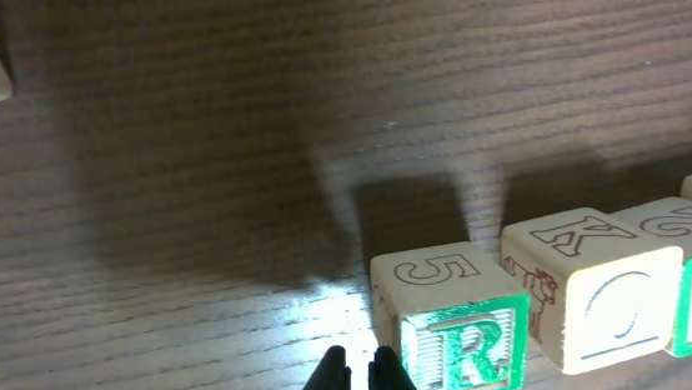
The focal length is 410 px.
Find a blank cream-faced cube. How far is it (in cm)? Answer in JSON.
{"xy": [596, 270], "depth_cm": 9.1}
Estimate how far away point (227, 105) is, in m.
0.093
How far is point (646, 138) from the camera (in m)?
0.116
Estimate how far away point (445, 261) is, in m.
0.105
